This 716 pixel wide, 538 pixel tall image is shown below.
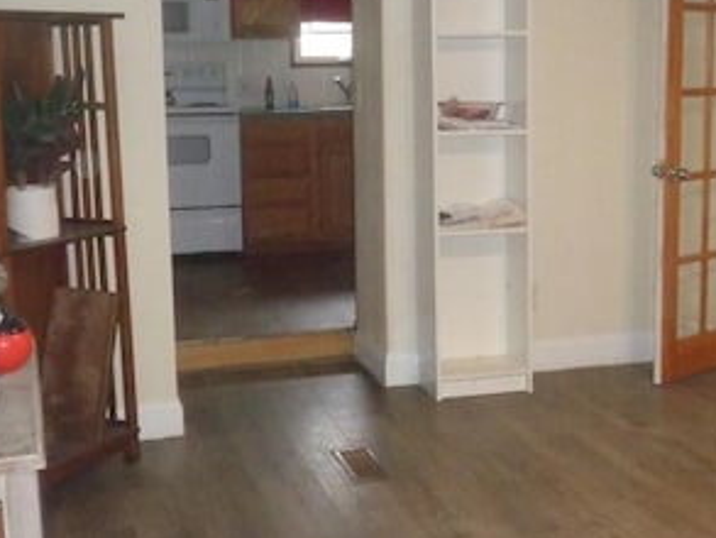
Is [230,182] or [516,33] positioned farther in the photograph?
[230,182]

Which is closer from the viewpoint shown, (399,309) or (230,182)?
(399,309)

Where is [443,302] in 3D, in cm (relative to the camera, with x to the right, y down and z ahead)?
(38, 14, 470)

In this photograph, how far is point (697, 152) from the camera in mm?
4578

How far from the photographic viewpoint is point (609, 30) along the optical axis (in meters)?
4.69

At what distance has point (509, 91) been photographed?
15.1 feet

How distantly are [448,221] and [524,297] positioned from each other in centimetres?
48

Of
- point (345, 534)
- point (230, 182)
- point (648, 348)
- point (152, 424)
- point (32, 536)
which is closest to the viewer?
point (32, 536)

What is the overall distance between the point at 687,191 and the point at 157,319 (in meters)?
2.32

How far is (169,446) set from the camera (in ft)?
13.3

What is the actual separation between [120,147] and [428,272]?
4.55 feet

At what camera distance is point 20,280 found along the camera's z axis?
143 inches

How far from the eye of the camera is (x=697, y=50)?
4.51 metres

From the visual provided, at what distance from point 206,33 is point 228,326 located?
2.70m

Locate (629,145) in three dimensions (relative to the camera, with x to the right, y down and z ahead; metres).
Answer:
(1.26, -0.57, 4.81)

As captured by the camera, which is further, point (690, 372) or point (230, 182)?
point (230, 182)

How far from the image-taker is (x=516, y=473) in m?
3.68

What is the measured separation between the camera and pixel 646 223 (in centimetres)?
488

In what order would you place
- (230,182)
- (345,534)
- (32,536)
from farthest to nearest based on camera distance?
(230,182)
(345,534)
(32,536)

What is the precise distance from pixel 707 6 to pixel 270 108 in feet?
11.9

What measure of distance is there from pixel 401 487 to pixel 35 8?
208cm

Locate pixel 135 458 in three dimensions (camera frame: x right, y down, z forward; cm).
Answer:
(-78, 67, 391)

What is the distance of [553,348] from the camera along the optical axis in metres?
4.87
